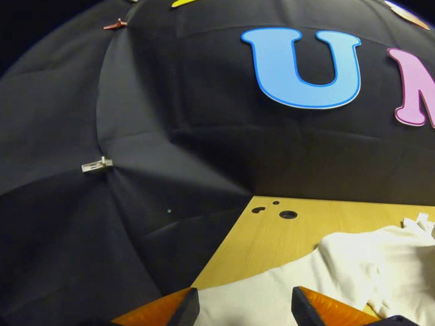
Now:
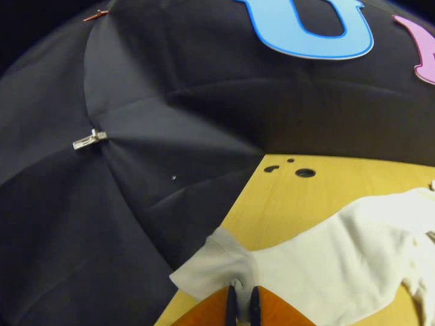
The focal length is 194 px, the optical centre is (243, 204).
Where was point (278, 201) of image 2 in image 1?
[262, 238]
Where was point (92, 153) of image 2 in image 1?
[98, 177]
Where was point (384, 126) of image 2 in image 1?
[362, 171]
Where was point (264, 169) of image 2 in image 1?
[251, 210]
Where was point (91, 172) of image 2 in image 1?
[94, 196]
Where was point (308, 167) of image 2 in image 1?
[290, 209]
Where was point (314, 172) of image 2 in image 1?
[295, 214]
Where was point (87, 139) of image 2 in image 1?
[95, 163]
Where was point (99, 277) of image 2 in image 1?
[92, 294]
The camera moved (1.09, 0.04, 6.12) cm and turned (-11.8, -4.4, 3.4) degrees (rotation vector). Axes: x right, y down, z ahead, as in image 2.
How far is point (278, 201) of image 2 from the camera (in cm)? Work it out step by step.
In image 1: (262, 238)
Lens distortion: too large to triangulate
Estimated depth ≈ 41.3 cm
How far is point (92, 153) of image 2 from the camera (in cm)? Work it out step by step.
In image 1: (98, 177)
Lens distortion: too large to triangulate
Estimated depth ≈ 38.7 cm
